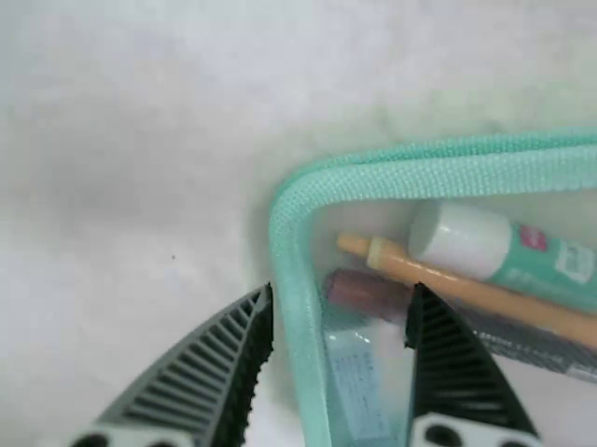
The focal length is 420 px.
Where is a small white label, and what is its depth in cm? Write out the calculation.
Pixel: (575, 263)
Edges: (571, 279), (579, 246)
Size in the image = √((579 − 571)² + (279 − 246)²) = 34 px
Physical size ≈ 1.1 cm
Depth = focal length × physical size ÷ size in the image = 420 × 1.1 ÷ 34 = 13.6 cm
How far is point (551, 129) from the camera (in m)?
0.122
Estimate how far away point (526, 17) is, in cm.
10.8
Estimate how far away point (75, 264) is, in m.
0.148
